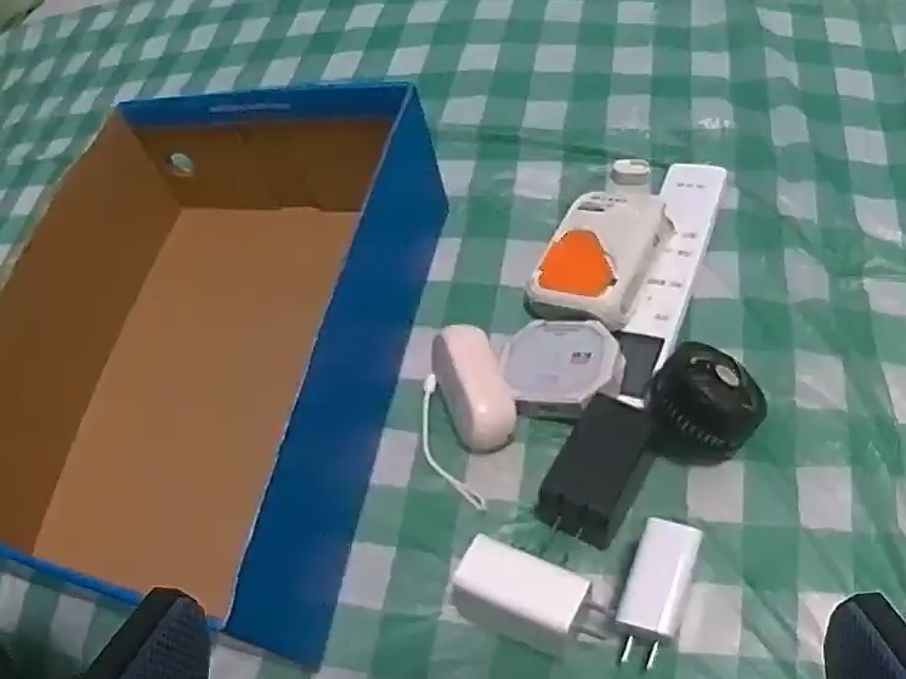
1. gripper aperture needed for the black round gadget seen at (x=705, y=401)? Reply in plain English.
Maybe 6 cm.
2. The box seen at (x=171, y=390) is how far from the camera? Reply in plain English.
About 45 cm.
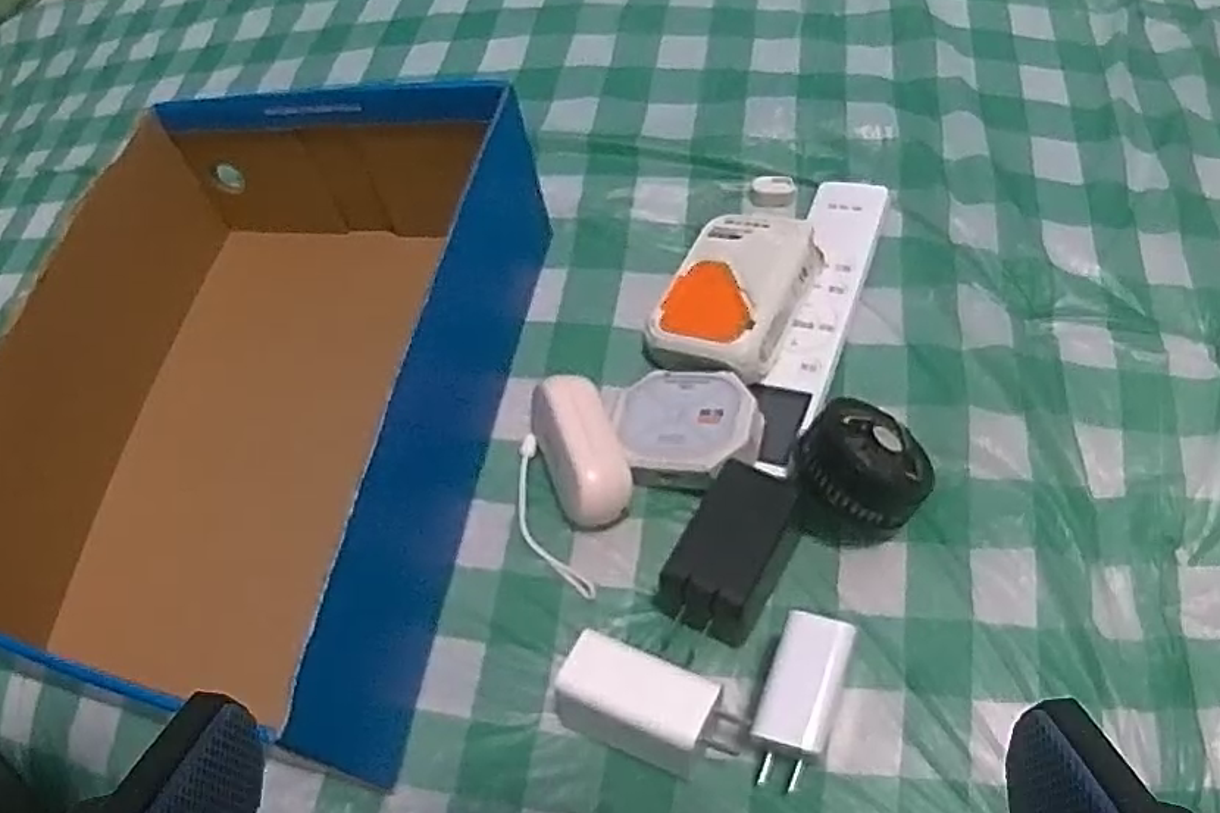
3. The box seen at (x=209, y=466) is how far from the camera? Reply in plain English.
About 45 cm.
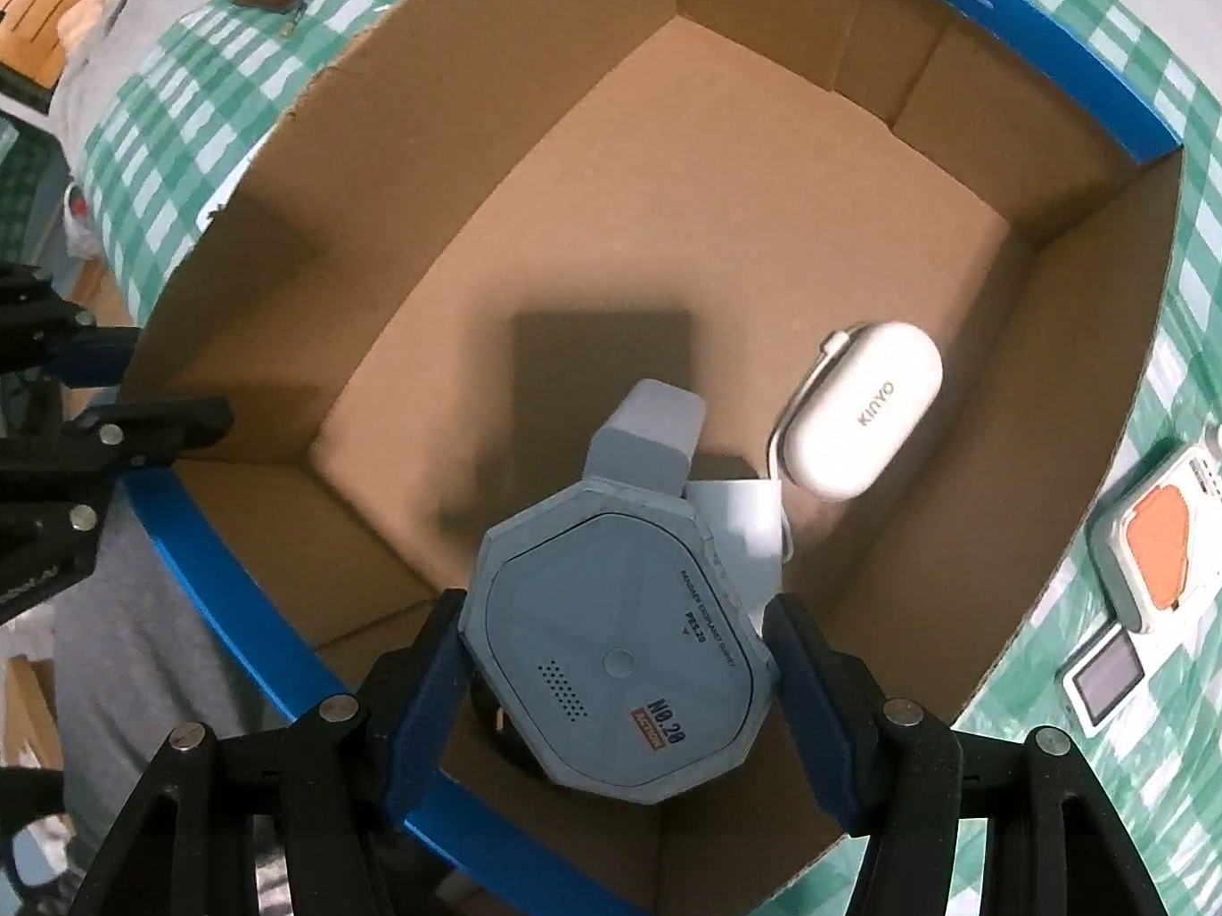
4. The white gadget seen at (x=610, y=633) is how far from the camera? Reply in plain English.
About 10 cm.
